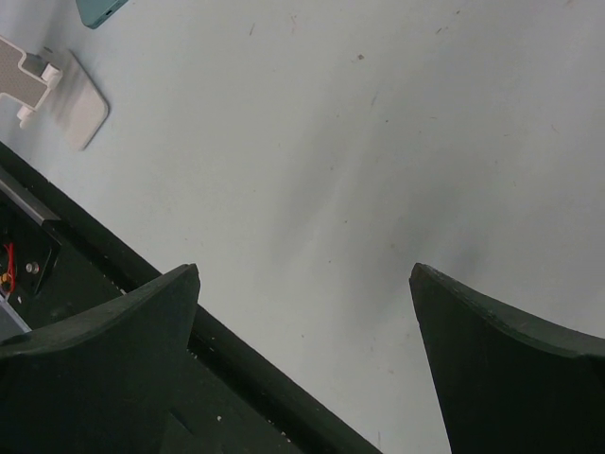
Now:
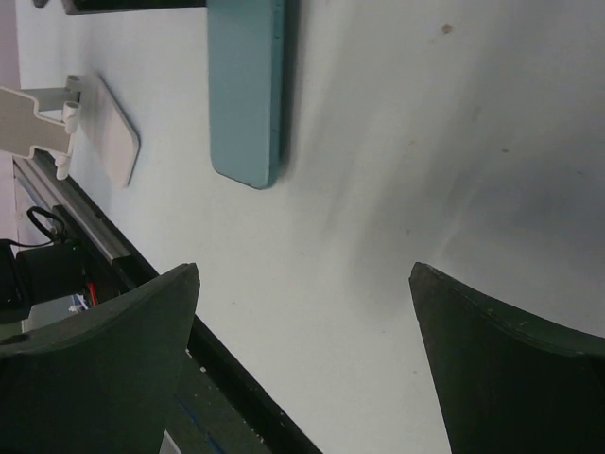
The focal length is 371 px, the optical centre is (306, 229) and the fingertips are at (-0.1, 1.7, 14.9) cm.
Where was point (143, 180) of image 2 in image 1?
[101, 146]
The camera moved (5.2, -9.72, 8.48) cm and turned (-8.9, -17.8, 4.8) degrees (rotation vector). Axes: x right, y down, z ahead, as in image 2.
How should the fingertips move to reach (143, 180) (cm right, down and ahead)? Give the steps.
Same point in image 1: (101, 146)
Lens distortion: small
Corrected for the turn = (101, 146) rotated by (8.9, 17.8, -4.8) degrees = (220, 108)
Parallax in x = 220 - 143 = 77 px
Pixels from centre = 220 - 306 = -86 px
Depth = (focal length * move right - pixels from centre * move ahead) / parallax = (371 * 5.2 - (-86) * 8.48) / 77 = (1929.2 - (-729.28)) / 77 = 2658.48 / 77 = 34.5 cm
Right of the camera ~ -15.3 cm
Down from the camera ~ -4.7 cm
Offset = (right, down, depth) - fingertips = (-15.3, -4.7, 34.5) - (-0.1, 1.7, 14.9) = (-15.2, -6.4, 19.6) cm
Between the fingers? no
